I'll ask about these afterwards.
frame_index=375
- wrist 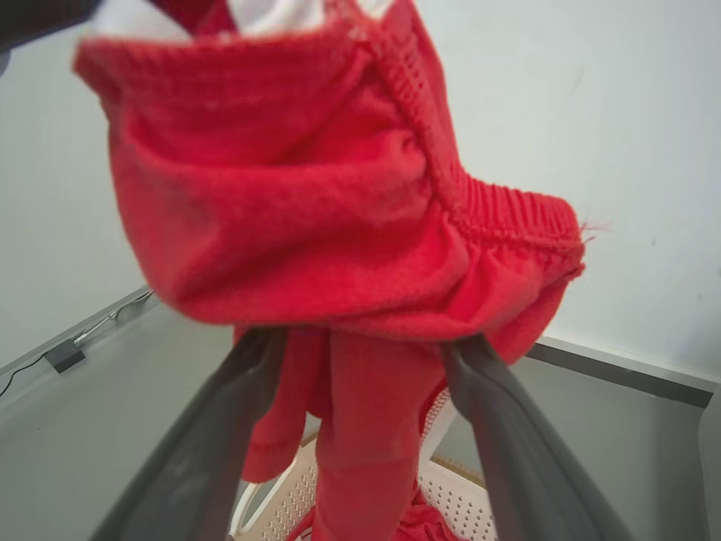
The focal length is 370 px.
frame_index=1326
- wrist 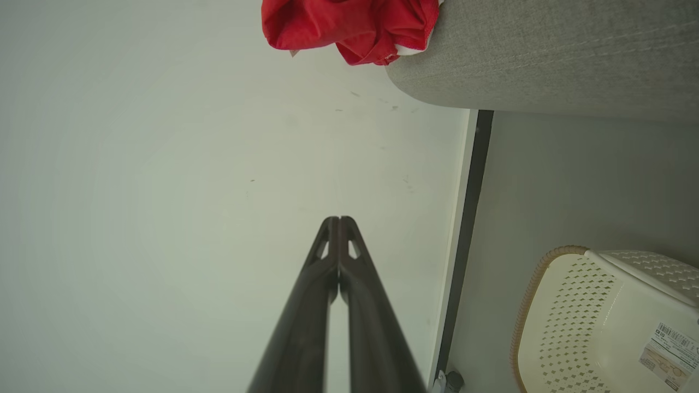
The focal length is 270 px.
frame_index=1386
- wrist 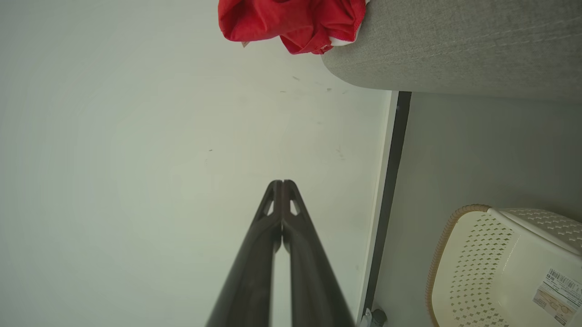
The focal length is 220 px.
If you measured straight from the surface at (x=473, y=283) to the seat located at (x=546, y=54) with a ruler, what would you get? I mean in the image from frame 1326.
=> 73.0 cm
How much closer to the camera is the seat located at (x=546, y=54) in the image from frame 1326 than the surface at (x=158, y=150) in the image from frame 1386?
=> 44.3 cm
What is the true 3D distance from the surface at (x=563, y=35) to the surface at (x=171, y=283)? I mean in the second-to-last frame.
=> 86.8 cm
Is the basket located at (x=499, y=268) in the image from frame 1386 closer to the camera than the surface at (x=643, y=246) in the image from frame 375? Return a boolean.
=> true
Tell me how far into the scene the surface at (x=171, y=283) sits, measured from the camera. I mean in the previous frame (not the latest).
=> 69.9 cm
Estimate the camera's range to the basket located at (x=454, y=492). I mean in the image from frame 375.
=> 41.6 cm
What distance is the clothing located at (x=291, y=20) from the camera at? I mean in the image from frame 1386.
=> 21.7 cm
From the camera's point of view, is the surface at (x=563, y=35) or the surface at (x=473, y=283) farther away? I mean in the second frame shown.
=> the surface at (x=473, y=283)
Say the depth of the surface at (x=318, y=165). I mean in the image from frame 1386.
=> 69.0 cm
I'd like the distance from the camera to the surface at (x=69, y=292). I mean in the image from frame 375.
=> 71.6 cm
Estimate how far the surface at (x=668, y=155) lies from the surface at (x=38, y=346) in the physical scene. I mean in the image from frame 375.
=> 111.9 cm
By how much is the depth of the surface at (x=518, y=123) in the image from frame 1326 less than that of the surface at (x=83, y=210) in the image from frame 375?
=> 14.2 cm
